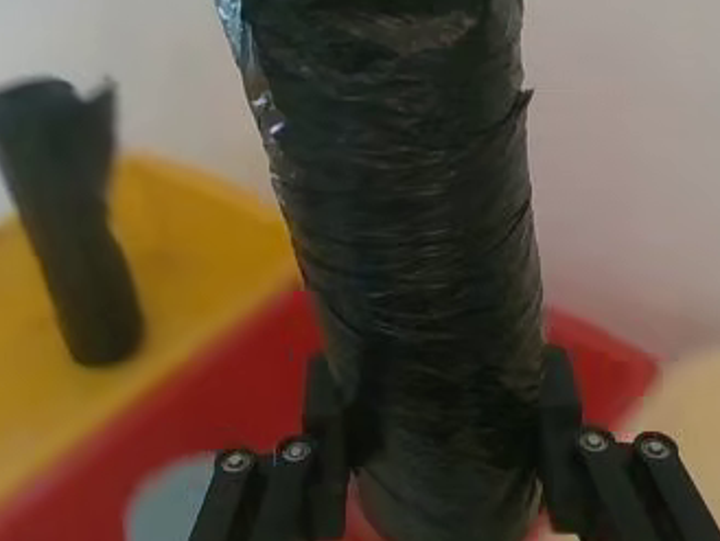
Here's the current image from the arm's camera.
Q: Depth-wise, how much farther is the point at (215, 285) than the point at (110, 465)? Answer in inches.
A: 7.4 inches
Q: So how far away from us is the roll at (379, 99) in this picture? Answer in inches.
A: 4.6 inches
Q: Camera-to-point at (460, 303) range? Answer in inches.
A: 5.6 inches
Q: Which of the point at (443, 301) and the point at (570, 71) is the camera farther from?
A: The point at (570, 71)
Q: Distance of the point at (607, 450) from the lens? Answer in inches.
A: 5.9 inches
